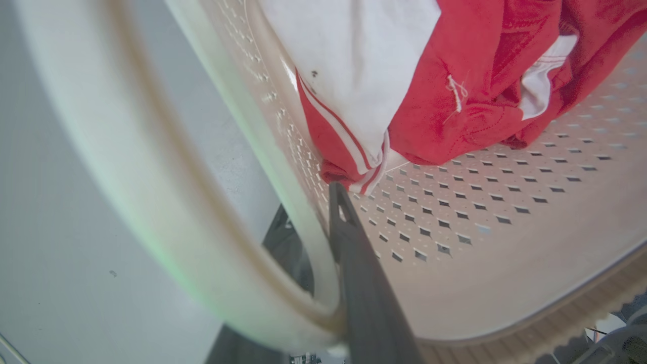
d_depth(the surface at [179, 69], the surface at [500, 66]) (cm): 17.1
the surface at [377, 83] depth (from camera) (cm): 15.4
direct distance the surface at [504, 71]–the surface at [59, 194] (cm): 59.5
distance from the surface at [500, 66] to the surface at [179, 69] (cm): 37.0
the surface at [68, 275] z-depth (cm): 40.7
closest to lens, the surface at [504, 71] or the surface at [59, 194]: surface at [504, 71]
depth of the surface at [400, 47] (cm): 14.1
